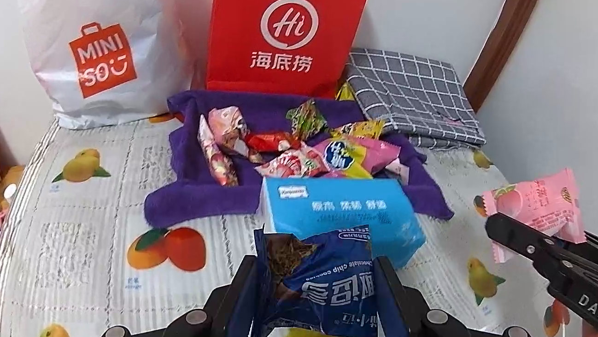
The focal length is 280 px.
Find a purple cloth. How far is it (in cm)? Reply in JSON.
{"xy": [194, 195], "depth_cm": 26.4}
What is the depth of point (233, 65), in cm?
38.9
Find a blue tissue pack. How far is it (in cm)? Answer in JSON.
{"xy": [301, 208], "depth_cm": 25.3}
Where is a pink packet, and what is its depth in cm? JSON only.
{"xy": [547, 204], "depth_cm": 14.7}
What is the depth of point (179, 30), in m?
0.337
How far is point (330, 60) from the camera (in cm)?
42.9
